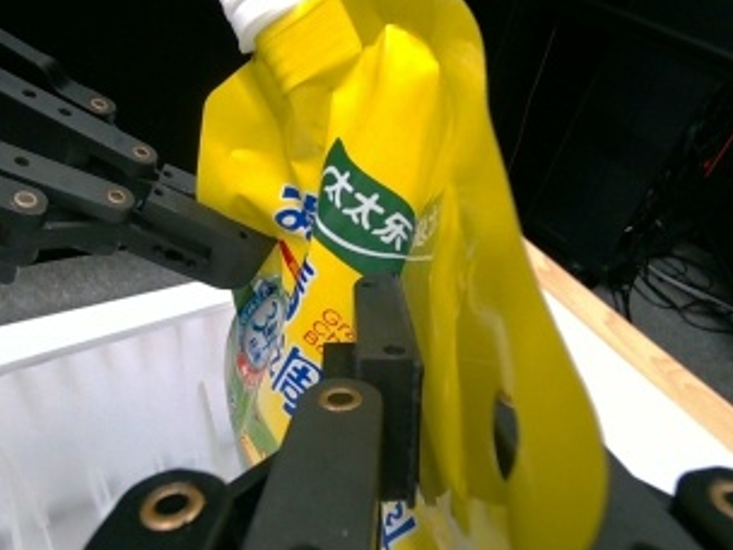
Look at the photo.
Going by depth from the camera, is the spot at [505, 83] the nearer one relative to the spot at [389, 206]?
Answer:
no
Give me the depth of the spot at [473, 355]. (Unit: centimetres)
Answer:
7.2
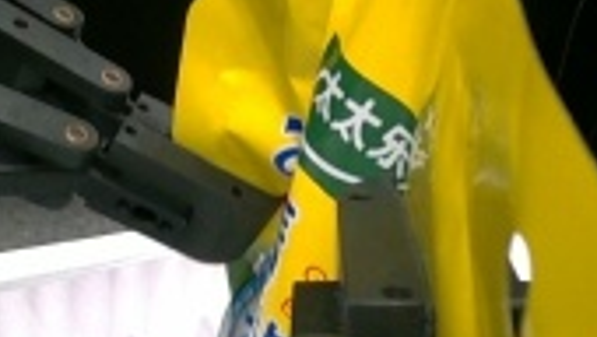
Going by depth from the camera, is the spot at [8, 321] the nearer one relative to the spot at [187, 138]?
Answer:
no
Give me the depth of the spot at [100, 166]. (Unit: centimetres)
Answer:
16.7
